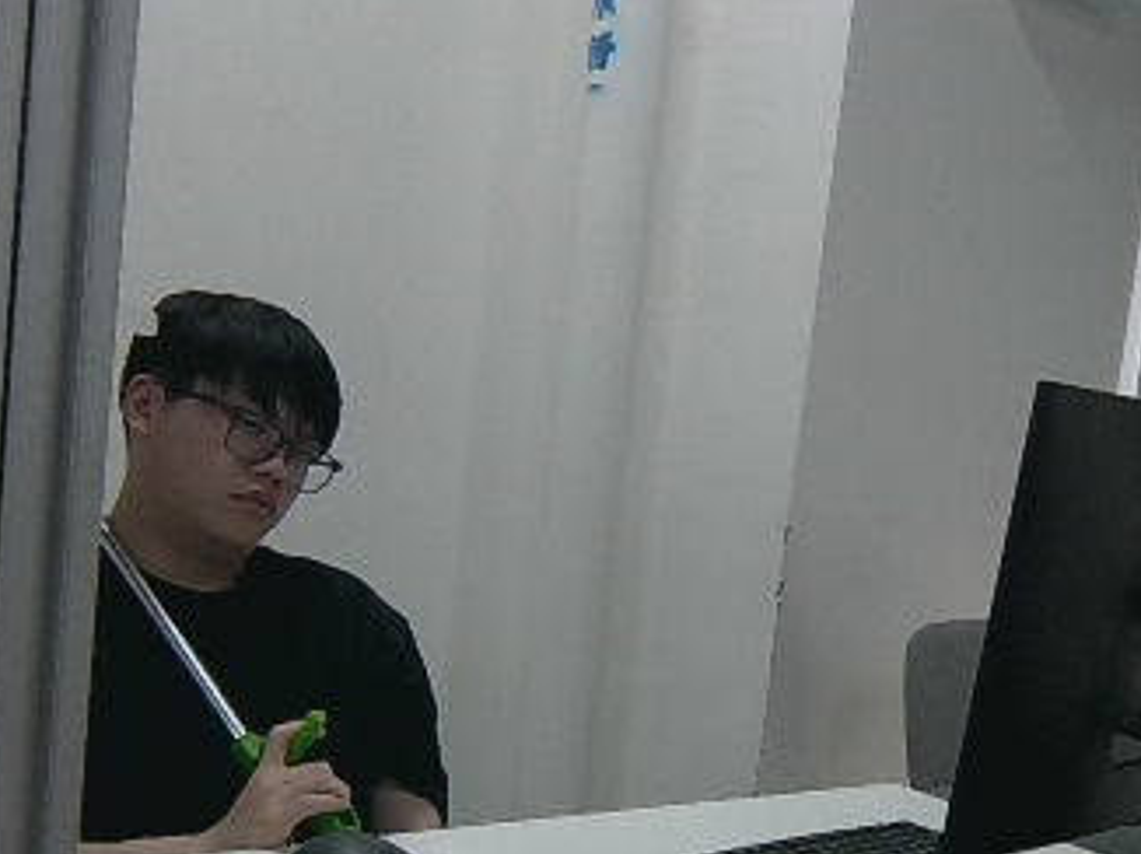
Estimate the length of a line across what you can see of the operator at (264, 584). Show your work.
Real size ≈ 49.5 cm
Edges: (264, 302), (264, 848)
Apparent size = 848 - 302 = 546 px
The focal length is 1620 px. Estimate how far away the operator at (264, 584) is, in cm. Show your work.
Distance from the camera = focal length · real size / apparent size = 1620 · 49.5 / 546 = 146.9 cm
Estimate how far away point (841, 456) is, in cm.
252.7
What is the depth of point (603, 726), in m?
2.73
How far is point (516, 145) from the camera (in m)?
2.79
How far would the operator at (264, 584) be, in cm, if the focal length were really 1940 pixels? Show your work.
Distance from the camera = focal length · real size / apparent size = 1940 · 49.5 / 546 = 175.9 cm
